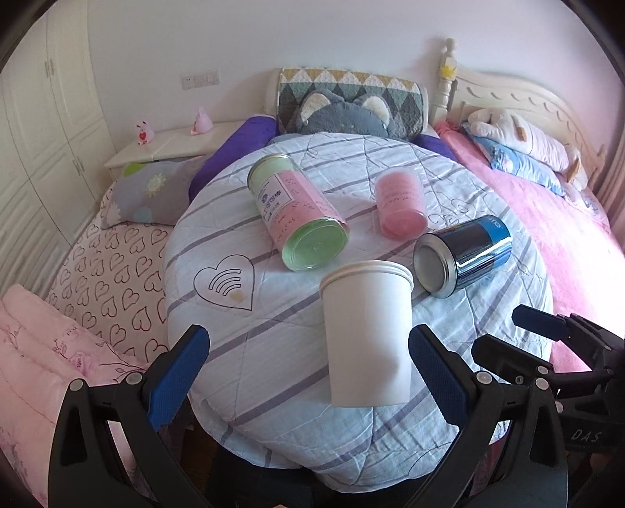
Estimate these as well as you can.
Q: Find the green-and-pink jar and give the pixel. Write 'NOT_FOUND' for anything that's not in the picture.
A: <296, 215>
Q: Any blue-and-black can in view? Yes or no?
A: Yes
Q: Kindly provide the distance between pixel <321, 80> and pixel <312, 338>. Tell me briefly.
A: About 1.084 m, straight-line.
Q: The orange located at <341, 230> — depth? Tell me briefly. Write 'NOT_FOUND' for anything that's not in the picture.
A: NOT_FOUND
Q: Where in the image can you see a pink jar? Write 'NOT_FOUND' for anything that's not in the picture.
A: <398, 203>
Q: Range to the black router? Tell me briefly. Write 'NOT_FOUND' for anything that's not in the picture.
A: NOT_FOUND
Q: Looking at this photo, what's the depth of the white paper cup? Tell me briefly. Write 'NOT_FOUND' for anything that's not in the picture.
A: 0.140 m from the camera.
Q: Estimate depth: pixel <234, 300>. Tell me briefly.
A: 0.211 m, roughly.
